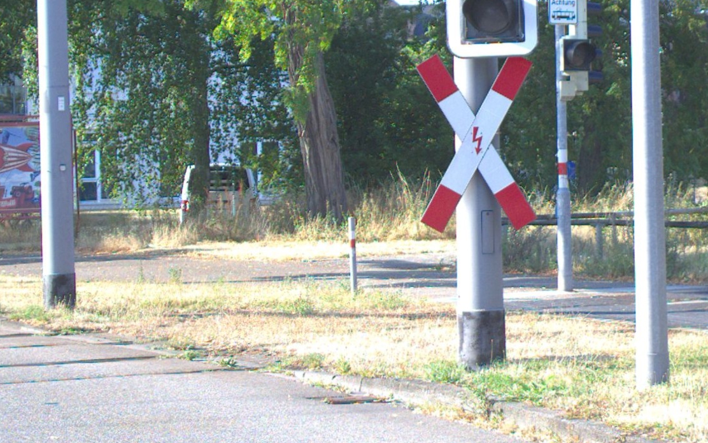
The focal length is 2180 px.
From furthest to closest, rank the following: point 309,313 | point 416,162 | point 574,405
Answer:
point 416,162
point 309,313
point 574,405

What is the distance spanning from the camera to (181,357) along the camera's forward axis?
59.7 feet

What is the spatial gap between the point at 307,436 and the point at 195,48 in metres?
33.2

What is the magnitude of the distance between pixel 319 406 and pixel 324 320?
7594 millimetres

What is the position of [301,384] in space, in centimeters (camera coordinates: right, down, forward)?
(-38, 117, 1576)

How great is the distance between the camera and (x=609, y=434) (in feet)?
38.1

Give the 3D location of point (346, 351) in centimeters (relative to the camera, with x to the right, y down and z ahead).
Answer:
(-6, 107, 1804)

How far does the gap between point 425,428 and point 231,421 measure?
1.25 metres

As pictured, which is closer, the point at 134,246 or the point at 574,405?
the point at 574,405

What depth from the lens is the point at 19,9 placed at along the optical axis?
28.1 meters

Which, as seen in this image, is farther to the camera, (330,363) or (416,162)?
(416,162)

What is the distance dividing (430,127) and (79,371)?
30.8 m

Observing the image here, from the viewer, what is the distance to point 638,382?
14.1m

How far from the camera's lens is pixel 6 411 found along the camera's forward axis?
46.9 ft

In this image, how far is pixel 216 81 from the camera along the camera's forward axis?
44.0 metres

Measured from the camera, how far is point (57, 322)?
857 inches

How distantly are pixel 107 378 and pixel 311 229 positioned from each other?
70.7 ft

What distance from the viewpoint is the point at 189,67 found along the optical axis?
143 ft

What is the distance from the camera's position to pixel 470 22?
1664 inches

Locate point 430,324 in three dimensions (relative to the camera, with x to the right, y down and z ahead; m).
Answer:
(0.78, 1.04, 22.22)

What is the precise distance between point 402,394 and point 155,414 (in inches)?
68.2

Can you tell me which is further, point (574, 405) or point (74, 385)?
point (74, 385)

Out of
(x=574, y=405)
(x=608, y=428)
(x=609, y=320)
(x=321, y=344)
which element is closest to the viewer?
(x=608, y=428)
